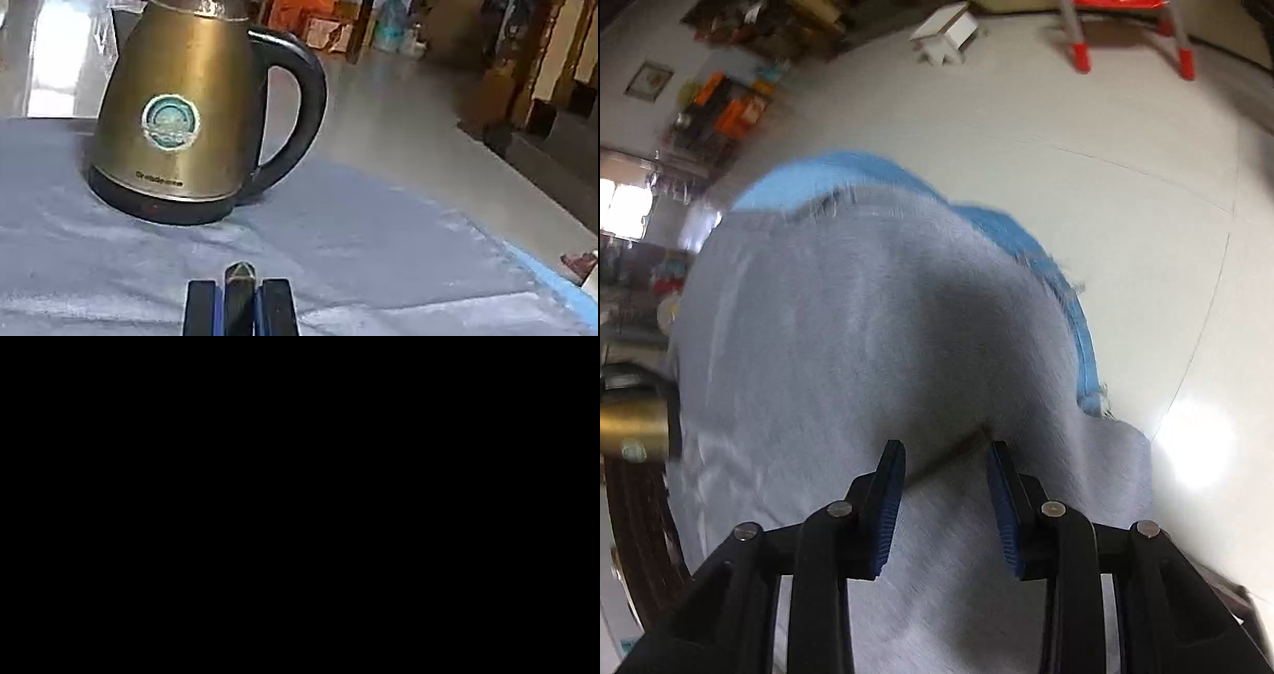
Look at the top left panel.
Looking at the picture, what's the actual width of the brass electric kettle at (199, 105)? 20.2 centimeters
What is the distance between the camera and the brass electric kettle at (199, 105)? 58.8 centimeters
